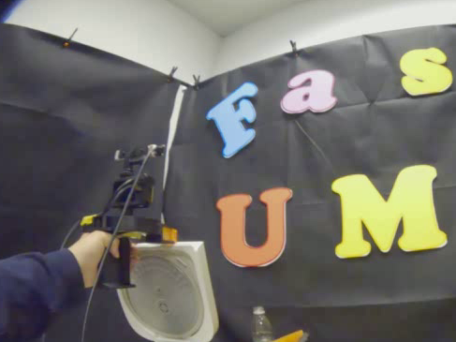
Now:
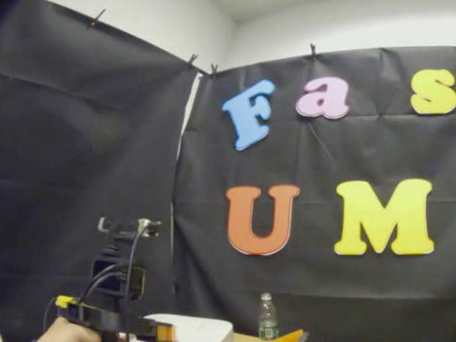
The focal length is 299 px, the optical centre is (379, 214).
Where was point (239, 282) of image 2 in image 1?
[236, 298]
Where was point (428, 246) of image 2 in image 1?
[440, 239]
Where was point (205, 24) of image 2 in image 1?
[186, 39]
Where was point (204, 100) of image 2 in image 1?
[189, 112]
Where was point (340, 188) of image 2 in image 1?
[335, 185]
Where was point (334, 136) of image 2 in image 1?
[324, 131]
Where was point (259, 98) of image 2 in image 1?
[243, 102]
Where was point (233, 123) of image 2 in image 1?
[219, 130]
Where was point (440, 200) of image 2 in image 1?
[447, 185]
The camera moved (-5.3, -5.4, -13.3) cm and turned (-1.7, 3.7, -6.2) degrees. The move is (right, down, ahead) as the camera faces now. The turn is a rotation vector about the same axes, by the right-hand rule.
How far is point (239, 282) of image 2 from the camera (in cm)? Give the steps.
Match in image 1: (236, 298)
Lens distortion: too large to triangulate
Depth by eye ≈ 108.5 cm
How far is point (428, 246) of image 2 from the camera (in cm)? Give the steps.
Match in image 1: (440, 239)
Lens distortion: too large to triangulate
Depth by eye ≈ 107.1 cm
